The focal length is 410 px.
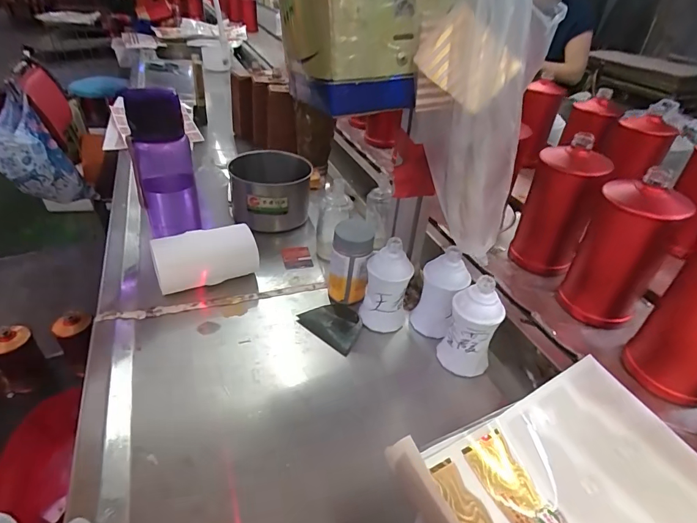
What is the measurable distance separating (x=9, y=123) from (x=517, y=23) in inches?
50.16

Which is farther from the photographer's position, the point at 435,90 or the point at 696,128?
the point at 696,128

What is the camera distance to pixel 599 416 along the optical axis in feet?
1.196

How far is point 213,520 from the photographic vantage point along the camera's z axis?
330mm

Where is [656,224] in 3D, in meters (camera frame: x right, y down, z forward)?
(0.332, -0.040, 0.440)

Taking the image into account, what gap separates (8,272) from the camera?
1458 mm

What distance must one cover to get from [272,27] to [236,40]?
19.8 cm

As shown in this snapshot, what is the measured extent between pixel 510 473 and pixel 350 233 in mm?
300

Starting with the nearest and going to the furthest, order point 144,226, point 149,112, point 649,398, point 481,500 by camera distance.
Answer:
point 481,500 < point 649,398 < point 149,112 < point 144,226

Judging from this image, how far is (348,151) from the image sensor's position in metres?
0.885

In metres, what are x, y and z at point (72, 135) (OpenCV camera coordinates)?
(-0.977, -0.447, 1.447)

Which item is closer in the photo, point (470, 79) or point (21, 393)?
point (470, 79)

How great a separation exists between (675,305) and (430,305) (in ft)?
0.811

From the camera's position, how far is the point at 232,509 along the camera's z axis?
33.9 cm

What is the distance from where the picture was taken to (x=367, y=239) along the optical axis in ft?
1.642

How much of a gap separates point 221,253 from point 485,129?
36.8 centimetres

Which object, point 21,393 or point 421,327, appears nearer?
point 421,327

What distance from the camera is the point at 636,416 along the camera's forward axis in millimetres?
361

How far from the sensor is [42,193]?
1.143 meters

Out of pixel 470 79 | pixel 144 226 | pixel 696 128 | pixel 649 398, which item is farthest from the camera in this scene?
pixel 696 128

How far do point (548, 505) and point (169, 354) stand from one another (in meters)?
0.396

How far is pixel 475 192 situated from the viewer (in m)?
0.389

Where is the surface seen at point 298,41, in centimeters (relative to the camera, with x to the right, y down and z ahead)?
(-5.4, -23.4, 43.4)
